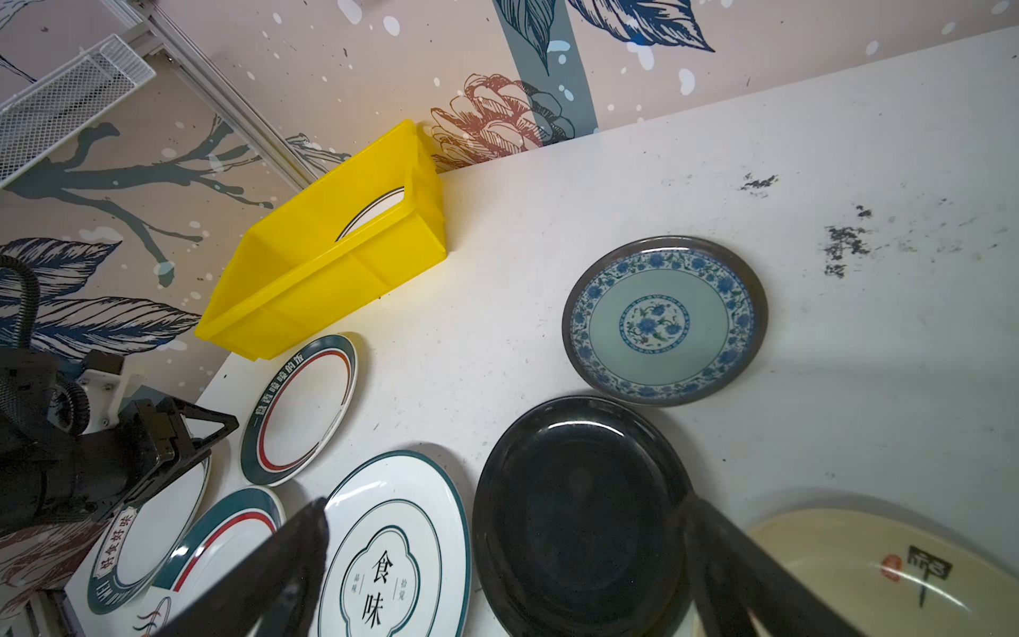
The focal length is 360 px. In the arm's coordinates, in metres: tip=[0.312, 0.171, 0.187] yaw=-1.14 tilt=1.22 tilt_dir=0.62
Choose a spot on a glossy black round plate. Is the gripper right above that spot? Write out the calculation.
Glossy black round plate: at (579, 512)
Where the gripper would land: (633, 588)
Offset right in the picture ≈ -0.027 m
Offset up in the picture ≈ 0.041 m
Picture right, in the arm's axes = (cos(yaw), sin(yaw)) = (cos(-1.14), sin(-1.14)) = (0.418, -0.909)
Picture up, in the arm's axes = (-sin(yaw), cos(yaw)) = (0.909, 0.418)
Move = offset right × picture right + offset up × picture up = -0.027 × (0.418, -0.909) + 0.041 × (0.909, 0.418) = (0.026, 0.042) m
Goal = tip + move = (0.312, 0.171) + (0.026, 0.042) = (0.338, 0.213) m
Distance to move = √(0.026² + 0.042²) = 0.049 m
Lined up (within 0.02 m)? 0.049 ≥ 0.02, so no
